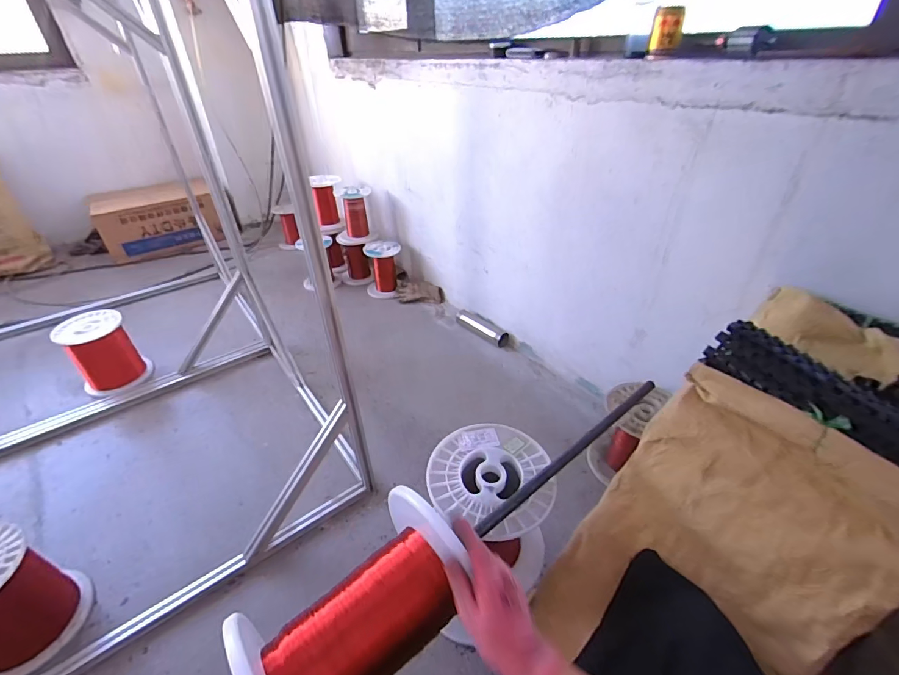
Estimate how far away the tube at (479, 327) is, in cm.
168.2
